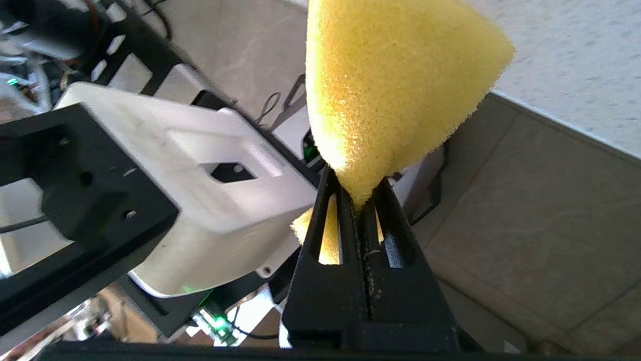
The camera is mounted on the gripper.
Prompt: Checking: how far is the point at (296,114) from my camera right now? Tell me briefly.
Response: 42.3in.

Prompt: At what distance from the camera does the point at (521,264) appear? Tell me briefly.
Response: About 43.9in.

Prompt: How much distance separates the camera from the point at (434,224)? Answer in a sentence.
Response: I'd say 47.7in.

